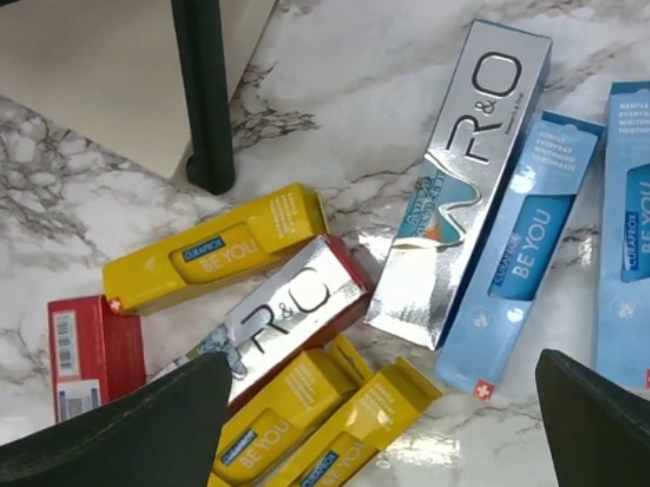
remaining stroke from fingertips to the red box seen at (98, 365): 119mm.
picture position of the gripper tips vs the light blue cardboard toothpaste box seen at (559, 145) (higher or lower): Lower.
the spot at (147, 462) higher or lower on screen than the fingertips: Lower.
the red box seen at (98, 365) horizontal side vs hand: Left.
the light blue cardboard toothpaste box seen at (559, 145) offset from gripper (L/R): 95mm to the right.
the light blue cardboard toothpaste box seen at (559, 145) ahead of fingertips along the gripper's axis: 176mm.
